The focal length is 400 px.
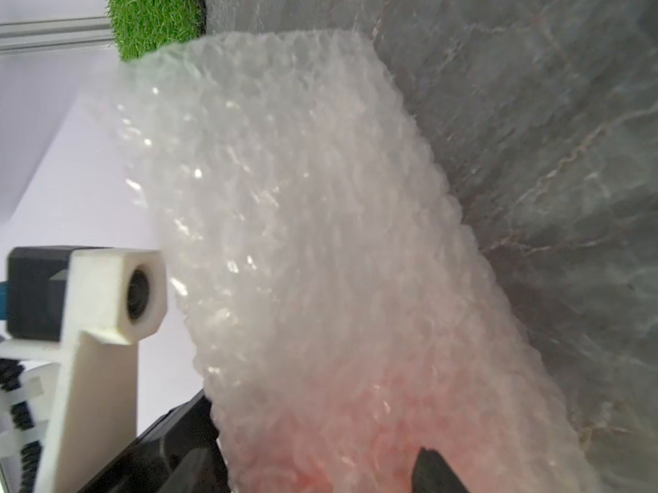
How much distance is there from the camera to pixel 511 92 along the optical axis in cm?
10.7

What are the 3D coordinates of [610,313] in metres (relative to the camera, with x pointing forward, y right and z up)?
(0.101, 0.068, -0.015)

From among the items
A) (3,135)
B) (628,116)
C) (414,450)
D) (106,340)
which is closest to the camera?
(628,116)

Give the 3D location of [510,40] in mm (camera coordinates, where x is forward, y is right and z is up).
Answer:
(104, 45, 48)

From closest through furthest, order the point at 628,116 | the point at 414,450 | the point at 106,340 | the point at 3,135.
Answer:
the point at 628,116
the point at 414,450
the point at 106,340
the point at 3,135

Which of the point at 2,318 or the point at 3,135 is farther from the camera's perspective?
the point at 3,135

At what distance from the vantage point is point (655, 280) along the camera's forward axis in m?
0.091

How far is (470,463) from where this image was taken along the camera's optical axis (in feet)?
0.360

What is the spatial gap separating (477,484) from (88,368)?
12.7 cm

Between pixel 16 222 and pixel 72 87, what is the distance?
0.226m

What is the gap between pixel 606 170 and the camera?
0.306 feet

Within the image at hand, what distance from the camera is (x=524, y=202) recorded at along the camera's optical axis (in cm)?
11.3

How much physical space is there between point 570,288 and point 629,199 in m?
0.026

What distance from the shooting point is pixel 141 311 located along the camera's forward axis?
0.142 m

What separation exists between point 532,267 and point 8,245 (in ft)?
2.502

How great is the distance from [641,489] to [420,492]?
0.206 feet

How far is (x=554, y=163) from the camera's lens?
0.336ft

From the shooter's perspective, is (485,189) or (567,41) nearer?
(567,41)

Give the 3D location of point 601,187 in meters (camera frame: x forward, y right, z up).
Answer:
(0.095, 0.062, 0.012)

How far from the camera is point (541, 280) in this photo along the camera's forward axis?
4.51 inches

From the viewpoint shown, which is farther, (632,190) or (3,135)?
(3,135)

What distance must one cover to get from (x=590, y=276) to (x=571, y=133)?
0.109ft

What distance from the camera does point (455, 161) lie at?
0.128 meters
